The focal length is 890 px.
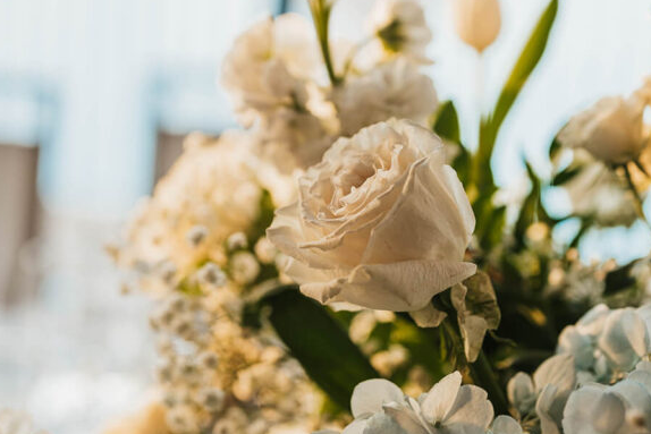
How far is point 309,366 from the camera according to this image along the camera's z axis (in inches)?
19.9

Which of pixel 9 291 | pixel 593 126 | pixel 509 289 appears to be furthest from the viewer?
pixel 9 291

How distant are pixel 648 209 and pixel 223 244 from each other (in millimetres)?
288

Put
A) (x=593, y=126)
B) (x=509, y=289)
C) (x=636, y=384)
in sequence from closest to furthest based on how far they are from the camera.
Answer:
(x=636, y=384) → (x=593, y=126) → (x=509, y=289)

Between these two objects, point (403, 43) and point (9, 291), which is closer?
point (403, 43)

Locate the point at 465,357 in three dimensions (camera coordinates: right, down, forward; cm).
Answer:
(6, 6, 40)

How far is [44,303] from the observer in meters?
1.79

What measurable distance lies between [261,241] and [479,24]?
206mm

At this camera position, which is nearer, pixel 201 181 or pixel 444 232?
pixel 444 232

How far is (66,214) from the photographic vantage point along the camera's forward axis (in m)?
3.17

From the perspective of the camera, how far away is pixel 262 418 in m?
0.63

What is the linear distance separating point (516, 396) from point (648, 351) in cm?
6

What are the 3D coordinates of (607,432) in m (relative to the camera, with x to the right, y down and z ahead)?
(0.10, 0.08, 0.31)

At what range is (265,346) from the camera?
0.62 meters

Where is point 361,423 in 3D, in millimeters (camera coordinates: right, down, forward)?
(14, 80, 351)

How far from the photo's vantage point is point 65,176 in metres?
3.75

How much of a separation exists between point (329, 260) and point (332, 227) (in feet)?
0.05

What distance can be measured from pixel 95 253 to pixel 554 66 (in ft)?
7.00

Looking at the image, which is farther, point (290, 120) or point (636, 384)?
point (290, 120)

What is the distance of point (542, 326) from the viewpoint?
0.53 metres

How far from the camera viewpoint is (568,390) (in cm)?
37

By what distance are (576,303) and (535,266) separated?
5 centimetres

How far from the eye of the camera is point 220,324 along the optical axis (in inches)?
24.2
